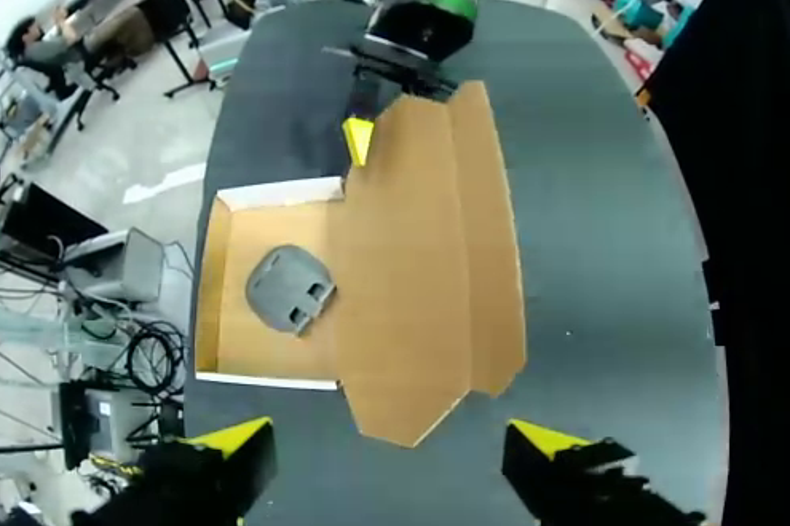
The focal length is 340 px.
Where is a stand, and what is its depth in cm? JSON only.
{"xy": [292, 284], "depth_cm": 31.7}
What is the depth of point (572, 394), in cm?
30.2
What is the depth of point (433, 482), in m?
0.29
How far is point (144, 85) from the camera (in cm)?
153.5
